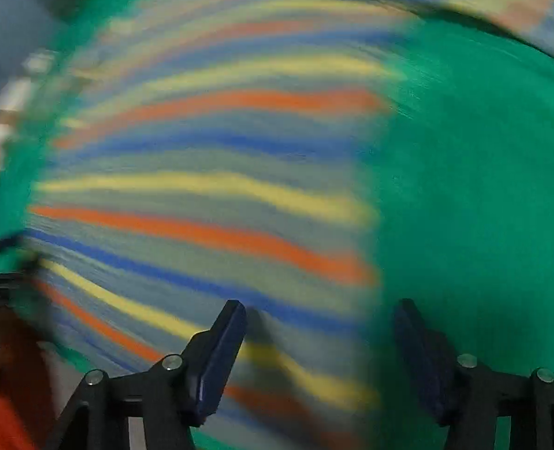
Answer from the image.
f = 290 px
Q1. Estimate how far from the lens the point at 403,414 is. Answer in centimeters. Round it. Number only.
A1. 10

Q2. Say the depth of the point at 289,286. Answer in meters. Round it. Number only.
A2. 0.13

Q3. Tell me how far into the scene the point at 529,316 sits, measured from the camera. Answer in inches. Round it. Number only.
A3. 4

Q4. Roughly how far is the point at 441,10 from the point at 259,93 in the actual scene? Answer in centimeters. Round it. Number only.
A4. 16

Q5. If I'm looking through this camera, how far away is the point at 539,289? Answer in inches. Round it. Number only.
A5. 4

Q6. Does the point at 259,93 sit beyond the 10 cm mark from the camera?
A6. yep

